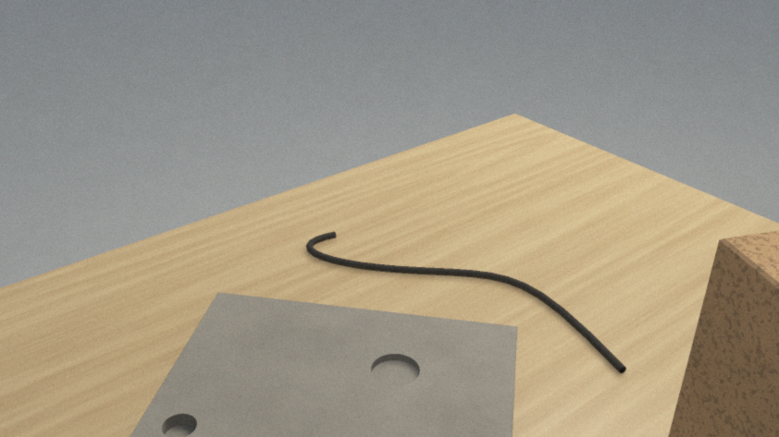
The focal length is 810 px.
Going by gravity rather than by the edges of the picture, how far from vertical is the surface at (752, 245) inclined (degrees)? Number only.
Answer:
90
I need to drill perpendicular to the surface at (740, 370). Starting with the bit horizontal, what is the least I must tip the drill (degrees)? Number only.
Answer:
0
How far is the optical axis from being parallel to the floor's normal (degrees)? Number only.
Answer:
60
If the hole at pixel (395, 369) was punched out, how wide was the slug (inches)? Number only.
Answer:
1.0
